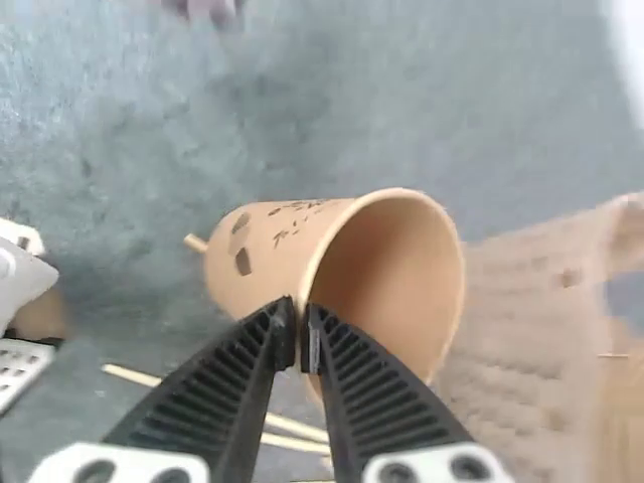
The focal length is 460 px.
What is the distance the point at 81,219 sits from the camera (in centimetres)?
30.3

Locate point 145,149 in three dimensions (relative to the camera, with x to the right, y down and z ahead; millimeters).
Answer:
(-120, -61, 321)

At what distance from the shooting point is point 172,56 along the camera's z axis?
0.34m

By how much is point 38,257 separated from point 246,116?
0.555ft

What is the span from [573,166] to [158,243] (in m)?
0.35

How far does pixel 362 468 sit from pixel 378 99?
1.096 feet

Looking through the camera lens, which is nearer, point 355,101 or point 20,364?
point 20,364

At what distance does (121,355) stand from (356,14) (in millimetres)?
315

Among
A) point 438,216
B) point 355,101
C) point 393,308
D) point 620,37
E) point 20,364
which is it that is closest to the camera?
point 438,216

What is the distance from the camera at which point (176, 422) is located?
0.274 ft

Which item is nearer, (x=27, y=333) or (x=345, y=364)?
(x=345, y=364)

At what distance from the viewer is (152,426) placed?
0.08 metres

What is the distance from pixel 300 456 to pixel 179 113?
0.26 meters

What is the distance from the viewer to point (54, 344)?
28.7 cm

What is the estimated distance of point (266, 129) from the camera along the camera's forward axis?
345mm

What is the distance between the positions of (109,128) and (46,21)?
87 millimetres

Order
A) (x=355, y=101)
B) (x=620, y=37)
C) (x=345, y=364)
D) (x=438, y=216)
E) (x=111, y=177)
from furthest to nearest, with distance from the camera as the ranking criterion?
(x=620, y=37), (x=355, y=101), (x=111, y=177), (x=438, y=216), (x=345, y=364)

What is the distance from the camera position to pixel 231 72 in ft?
1.13

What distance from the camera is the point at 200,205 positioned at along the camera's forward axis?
32.4 cm

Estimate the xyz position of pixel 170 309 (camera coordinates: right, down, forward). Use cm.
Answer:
(-9.8, 4.9, 30.7)

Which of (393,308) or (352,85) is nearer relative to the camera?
(393,308)

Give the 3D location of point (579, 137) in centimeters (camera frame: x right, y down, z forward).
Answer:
(23.7, -8.9, 41.5)

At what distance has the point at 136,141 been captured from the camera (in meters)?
0.32
